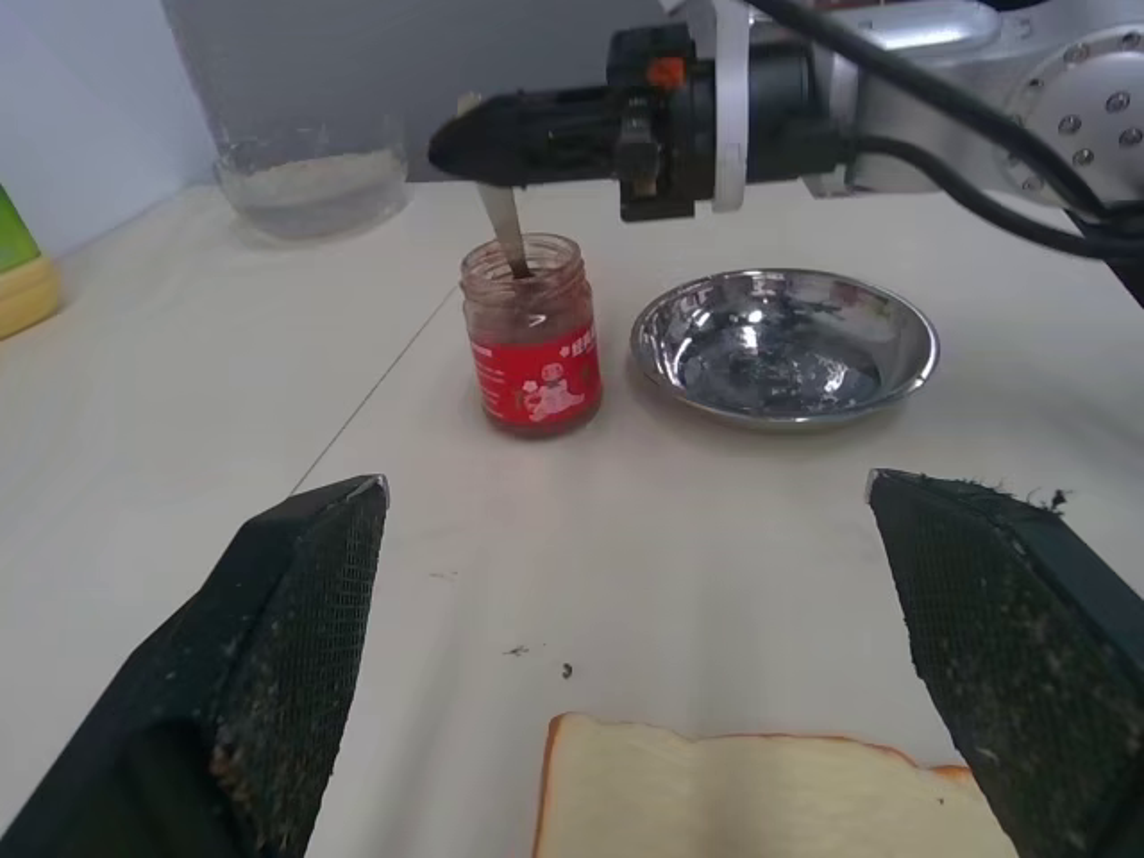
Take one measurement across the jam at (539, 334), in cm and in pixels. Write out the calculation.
Real size ≈ 5.4 cm
Edge pixels: (470, 343), (594, 328)
Size in pixels = √((594 - 470)² + (343 - 328)²) = 125 px
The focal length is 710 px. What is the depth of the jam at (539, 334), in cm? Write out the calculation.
Distance = focal length · real size / size in pixels = 710 · 5.4 / 125 = 30.7 cm
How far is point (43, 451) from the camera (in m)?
0.353
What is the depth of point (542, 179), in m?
0.256
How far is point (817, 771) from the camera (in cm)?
18.0
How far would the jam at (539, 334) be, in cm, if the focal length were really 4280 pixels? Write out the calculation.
Distance = focal length · real size / size in pixels = 4280 · 5.4 / 125 = 184.9 cm
